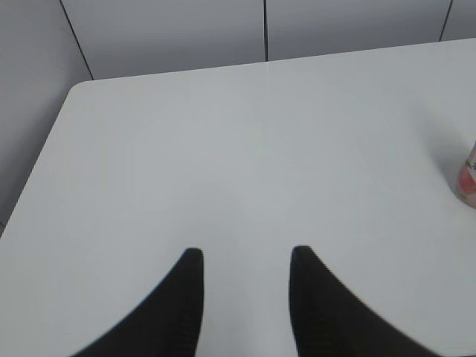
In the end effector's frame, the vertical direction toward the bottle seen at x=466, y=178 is down.
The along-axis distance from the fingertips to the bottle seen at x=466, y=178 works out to 30.6 cm.
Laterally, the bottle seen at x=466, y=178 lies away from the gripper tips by 26.7 cm to the right.
